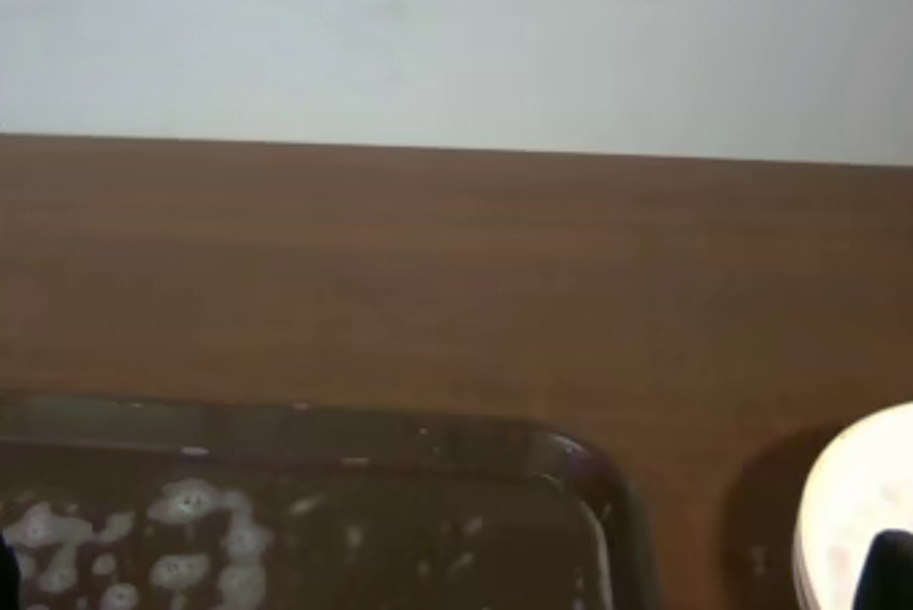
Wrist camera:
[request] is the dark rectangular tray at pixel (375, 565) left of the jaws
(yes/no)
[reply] Yes
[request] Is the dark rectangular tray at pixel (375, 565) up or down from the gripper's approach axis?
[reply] Down
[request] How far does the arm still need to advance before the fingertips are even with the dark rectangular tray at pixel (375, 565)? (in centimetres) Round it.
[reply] 16 cm
